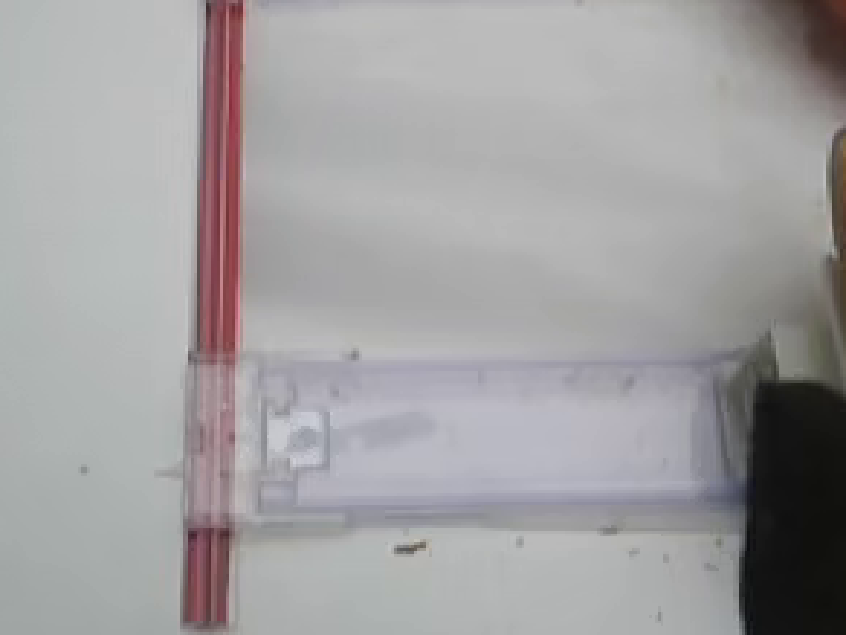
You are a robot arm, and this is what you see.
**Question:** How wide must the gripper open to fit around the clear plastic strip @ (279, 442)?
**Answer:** around 0.03 meters

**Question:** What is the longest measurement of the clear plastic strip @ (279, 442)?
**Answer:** around 0.12 meters

